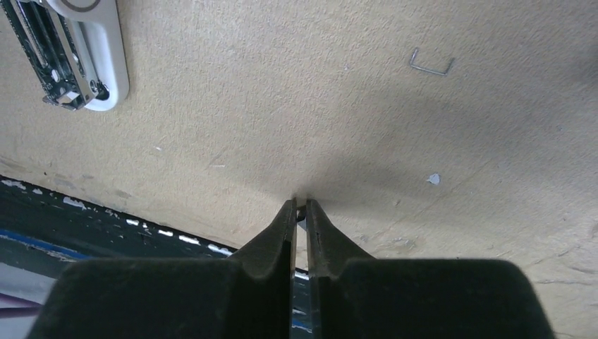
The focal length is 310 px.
Determine if the end effector, advanced 18 millimetres along its pointing direction, would still be short of the tiny bent staple. Return JSON. Answer: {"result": false}
Is the tiny bent staple right of the gripper or left of it? Return JSON. Answer: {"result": "right"}
